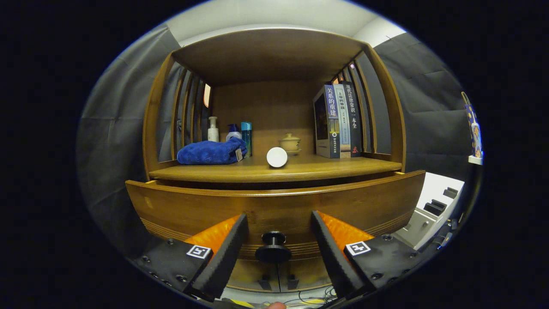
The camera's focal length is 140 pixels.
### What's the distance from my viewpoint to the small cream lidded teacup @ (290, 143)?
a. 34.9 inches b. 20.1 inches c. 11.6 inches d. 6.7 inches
b

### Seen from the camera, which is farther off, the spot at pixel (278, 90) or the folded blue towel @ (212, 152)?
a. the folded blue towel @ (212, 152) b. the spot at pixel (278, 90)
b

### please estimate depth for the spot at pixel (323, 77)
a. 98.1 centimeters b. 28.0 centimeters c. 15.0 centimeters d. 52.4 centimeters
d

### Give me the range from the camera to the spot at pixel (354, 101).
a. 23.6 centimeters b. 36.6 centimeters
b

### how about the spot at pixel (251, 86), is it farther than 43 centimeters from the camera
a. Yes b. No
a

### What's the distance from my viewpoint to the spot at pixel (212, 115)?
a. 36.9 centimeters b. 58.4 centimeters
b

